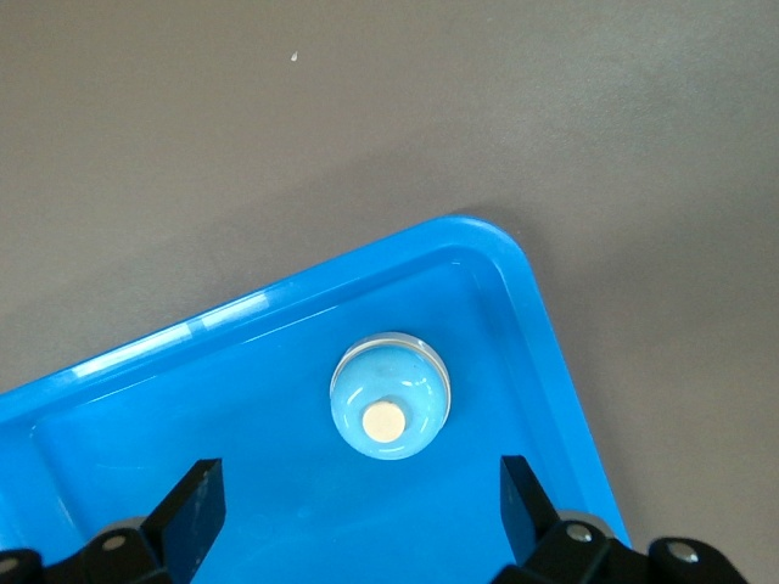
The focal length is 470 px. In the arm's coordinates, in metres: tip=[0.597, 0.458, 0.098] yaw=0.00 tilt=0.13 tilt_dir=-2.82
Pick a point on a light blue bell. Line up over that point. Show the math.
Light blue bell: at (390, 396)
Spot straight below the gripper: (381, 405)
Error right in the image ≈ 0.003 m
Error up in the image ≈ 0.003 m
Image right, in the arm's axes = (cos(yaw), sin(yaw)) = (cos(0.00), sin(0.00)) = (1.000, 0.000)
Image up, in the arm's axes = (-sin(yaw), cos(yaw)) = (0.000, 1.000)
Move = error right × image right + error up × image up = 0.003 × (1.000, 0.000) + 0.003 × (0.000, 1.000) = (0.003, 0.003) m
Goal = tip + move = (0.597, 0.458) + (0.003, 0.003) = (0.600, 0.461) m
Length of the move = √(0.003² + 0.003²) = 0.004 m
Lined up to begin with (within 0.02 m)? 0.004 < 0.02, so yes
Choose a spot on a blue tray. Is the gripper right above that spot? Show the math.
Blue tray: at (146, 403)
Spot straight below the gripper: (381, 405)
Error right in the image ≈ -0.144 m
Error up in the image ≈ -0.019 m
Image right, in the arm's axes = (cos(yaw), sin(yaw)) = (cos(0.00), sin(0.00)) = (1.000, 0.000)
Image up, in the arm's axes = (-sin(yaw), cos(yaw)) = (0.000, 1.000)
Move = error right × image right + error up × image up = -0.144 × (1.000, 0.000) + (-0.019) × (0.000, 1.000) = (-0.144, -0.019) m
Goal = tip + move = (0.597, 0.458) + (-0.144, -0.019) = (0.453, 0.439) m
Length of the move = √((-0.144)² + (-0.019)²) = 0.145 m
Lined up (within 0.02 m)? 0.145 ≥ 0.02, so no
